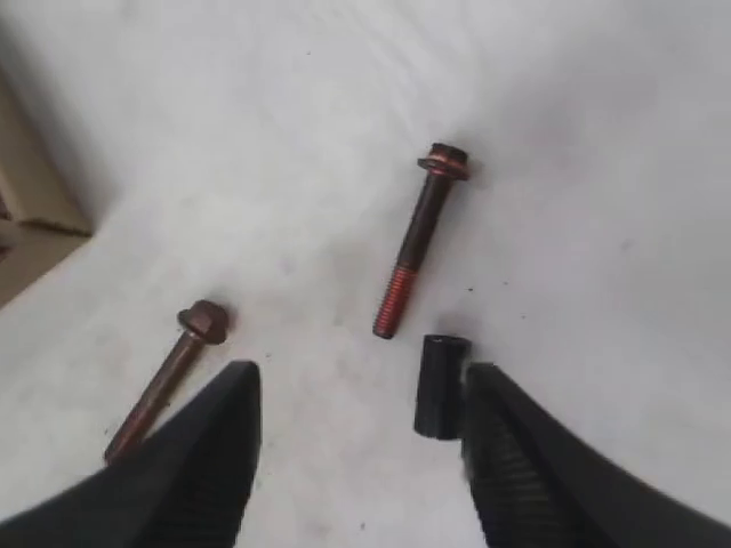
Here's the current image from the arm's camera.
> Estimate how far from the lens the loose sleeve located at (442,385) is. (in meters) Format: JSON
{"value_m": 0.197}
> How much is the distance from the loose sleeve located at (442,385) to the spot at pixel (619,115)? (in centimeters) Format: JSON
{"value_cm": 11.6}
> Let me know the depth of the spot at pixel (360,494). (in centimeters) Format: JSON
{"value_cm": 21.2}
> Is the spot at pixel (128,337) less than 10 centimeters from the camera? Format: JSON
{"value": false}
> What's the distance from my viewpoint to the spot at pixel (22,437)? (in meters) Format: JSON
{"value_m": 0.235}
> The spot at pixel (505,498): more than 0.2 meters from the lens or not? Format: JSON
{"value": false}
